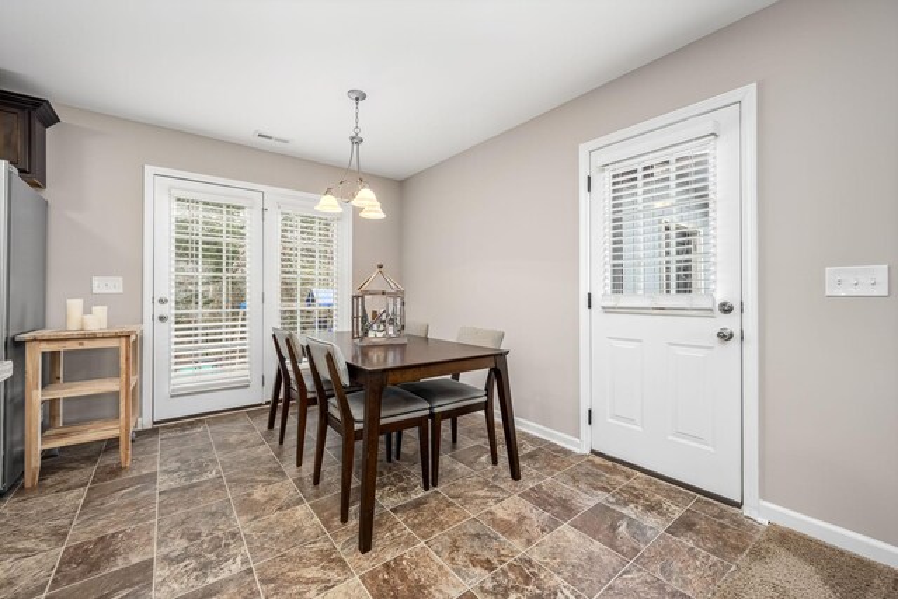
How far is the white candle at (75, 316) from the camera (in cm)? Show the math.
Edge pixels: (74, 298), (74, 330)
Actual size ~ 21.4 cm
Apparent size = 330 - 298 = 32 px
Focal length ~ 380 px
Distance = focal length * actual size / apparent size = 380 * 21.4 / 32 = 254.1 cm
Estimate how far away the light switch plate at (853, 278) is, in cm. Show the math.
Edge pixels: (824, 281), (888, 280)
Actual size ~ 27.5 cm
Apparent size = sqrt((888 - 824)**2 + (281 - 280)**2) = 64 px
Distance = focal length * actual size / apparent size = 380 * 27.5 / 64 = 163.3 cm
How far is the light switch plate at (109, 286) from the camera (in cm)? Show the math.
Edge pixels: (91, 284), (123, 284)
Actual size ~ 25.5 cm
Apparent size = 123 - 91 = 32 px
Distance = focal length * actual size / apparent size = 380 * 25.5 / 32 = 302.8 cm
